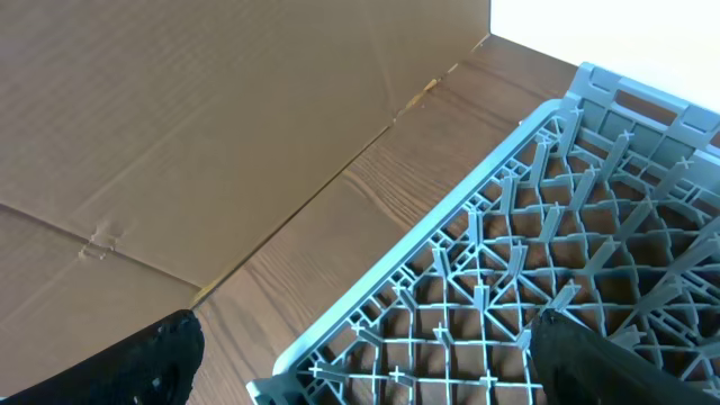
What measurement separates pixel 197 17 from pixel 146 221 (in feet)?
0.702

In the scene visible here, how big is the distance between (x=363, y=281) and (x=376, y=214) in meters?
0.108

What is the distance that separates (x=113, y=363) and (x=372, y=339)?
354 millimetres

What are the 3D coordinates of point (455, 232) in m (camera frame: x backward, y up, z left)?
(-0.443, -0.035, -0.112)

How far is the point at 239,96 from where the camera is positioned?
37.4 cm

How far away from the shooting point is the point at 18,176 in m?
0.290

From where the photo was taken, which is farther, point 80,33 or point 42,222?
point 42,222

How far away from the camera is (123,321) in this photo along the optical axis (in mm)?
445

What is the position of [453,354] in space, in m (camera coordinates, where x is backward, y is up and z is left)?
(-0.383, -0.160, -0.096)

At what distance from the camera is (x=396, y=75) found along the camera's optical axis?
51.3cm

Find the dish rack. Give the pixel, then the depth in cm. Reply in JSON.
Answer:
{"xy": [541, 270], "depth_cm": 39.3}

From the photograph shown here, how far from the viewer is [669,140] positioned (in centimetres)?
38.6

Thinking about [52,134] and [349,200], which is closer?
[52,134]

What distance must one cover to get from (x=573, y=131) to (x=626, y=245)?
0.143m

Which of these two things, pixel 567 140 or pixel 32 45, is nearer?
pixel 32 45

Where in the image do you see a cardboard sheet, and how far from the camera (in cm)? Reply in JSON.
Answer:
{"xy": [170, 136], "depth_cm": 35.1}

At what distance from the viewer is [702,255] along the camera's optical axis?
0.354m

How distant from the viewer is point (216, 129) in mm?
379

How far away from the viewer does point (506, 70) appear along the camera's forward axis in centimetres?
56.3
